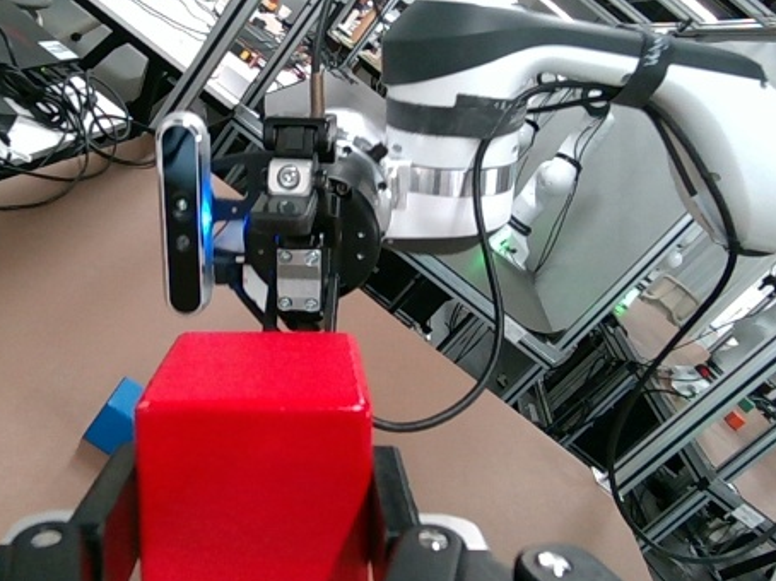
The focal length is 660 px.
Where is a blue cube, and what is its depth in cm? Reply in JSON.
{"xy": [113, 416], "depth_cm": 61.5}
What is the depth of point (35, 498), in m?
0.54
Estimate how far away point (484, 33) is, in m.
0.40
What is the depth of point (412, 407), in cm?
109.1
